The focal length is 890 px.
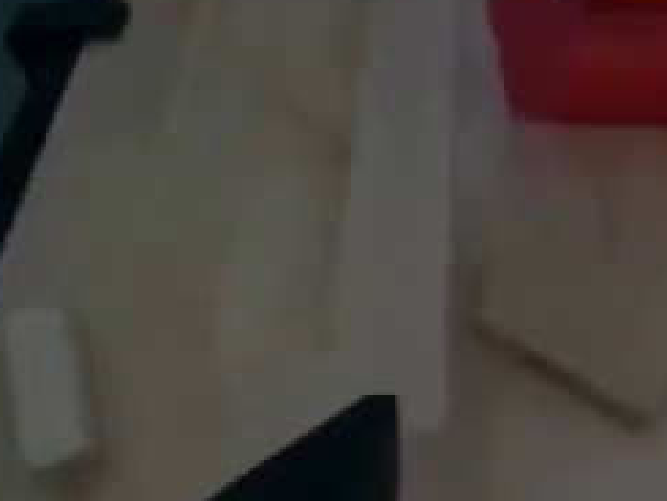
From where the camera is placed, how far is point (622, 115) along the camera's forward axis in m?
0.389

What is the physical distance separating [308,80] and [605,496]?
254 millimetres

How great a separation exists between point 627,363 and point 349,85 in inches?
7.98

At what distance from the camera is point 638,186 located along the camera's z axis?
37.2 cm

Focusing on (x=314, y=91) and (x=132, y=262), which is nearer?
(x=132, y=262)

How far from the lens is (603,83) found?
1.234ft

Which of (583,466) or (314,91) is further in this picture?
(314,91)

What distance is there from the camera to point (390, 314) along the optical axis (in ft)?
1.166

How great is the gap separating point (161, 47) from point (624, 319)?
0.932 feet

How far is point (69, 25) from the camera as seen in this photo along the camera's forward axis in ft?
1.628

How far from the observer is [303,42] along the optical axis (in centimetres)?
47.0

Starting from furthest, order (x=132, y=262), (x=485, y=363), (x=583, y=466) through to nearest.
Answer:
1. (x=132, y=262)
2. (x=485, y=363)
3. (x=583, y=466)

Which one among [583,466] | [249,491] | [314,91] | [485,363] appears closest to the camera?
[249,491]

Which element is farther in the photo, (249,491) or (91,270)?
(91,270)

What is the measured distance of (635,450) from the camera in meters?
0.300

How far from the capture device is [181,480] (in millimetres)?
329

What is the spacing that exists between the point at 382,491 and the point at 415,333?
10.01 inches

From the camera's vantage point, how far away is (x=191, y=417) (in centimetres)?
34.4

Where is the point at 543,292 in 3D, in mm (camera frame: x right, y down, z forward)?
(84, 17, 346)

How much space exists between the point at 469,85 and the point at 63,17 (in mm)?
221

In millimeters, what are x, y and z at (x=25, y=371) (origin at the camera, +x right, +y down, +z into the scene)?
(-114, 46, 360)

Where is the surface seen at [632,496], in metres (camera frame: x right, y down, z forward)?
(0.103, 0.085, 0.291)

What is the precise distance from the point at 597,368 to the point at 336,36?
0.776 ft
